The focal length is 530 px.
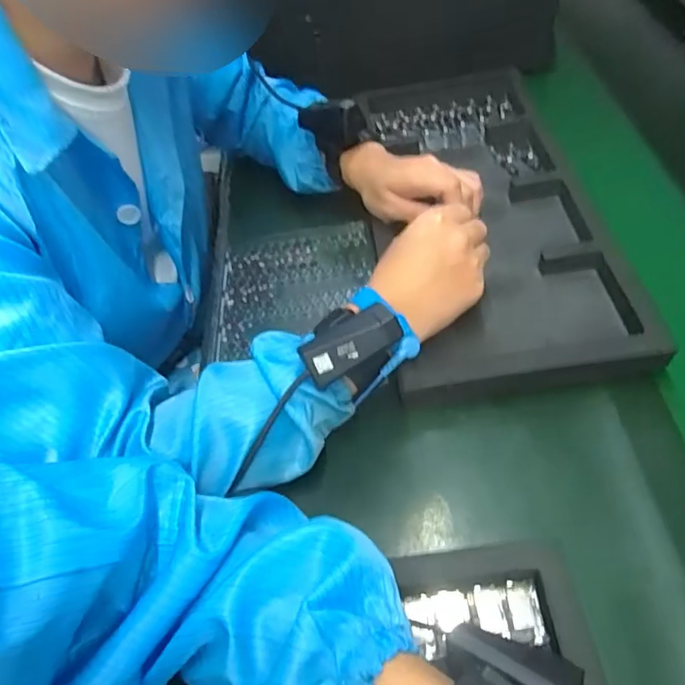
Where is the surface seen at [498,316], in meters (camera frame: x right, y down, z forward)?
(0.142, -0.021, 0.475)

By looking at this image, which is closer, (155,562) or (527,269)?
(155,562)

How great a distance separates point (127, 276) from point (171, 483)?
0.234 metres

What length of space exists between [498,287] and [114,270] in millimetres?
341

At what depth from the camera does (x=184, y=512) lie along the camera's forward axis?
30.0 centimetres

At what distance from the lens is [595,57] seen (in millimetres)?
1131

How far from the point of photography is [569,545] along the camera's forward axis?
1.223 feet

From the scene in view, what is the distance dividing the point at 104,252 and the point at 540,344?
361 mm

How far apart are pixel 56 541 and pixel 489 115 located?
26.36 inches

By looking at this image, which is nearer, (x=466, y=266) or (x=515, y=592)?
(x=515, y=592)

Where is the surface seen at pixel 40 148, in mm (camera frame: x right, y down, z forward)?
(-191, -120, 373)

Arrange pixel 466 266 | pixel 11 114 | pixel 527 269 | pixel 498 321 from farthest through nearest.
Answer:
pixel 527 269
pixel 498 321
pixel 466 266
pixel 11 114

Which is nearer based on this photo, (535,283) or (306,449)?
(306,449)

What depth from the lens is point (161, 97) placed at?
527 mm

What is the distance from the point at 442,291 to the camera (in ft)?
1.405

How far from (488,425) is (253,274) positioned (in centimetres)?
30.2

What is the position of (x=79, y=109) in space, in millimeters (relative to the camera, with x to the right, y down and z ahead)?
(-191, -167, 429)

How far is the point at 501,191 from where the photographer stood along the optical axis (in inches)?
23.43

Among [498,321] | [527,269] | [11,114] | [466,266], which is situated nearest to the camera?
[11,114]

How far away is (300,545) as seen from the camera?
27.5 centimetres

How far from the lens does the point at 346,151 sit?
57.3 cm

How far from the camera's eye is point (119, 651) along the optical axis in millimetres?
278
